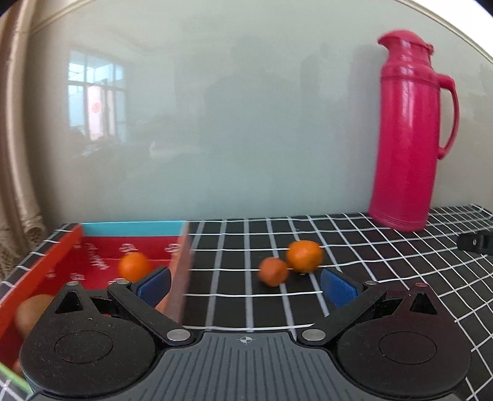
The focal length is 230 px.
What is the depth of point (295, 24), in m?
0.326
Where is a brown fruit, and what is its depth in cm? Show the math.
Pixel: (273, 273)
Edge pixels: (259, 265), (286, 278)
Size in the image = sqrt((286 - 259)**2 + (278 - 265)**2) = 30 px
True size ~ 3.4 cm
Depth = focal length * true size / size in the image = 230 * 3.4 / 30 = 26.1 cm
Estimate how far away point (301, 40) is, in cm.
34.0
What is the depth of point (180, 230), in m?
0.282
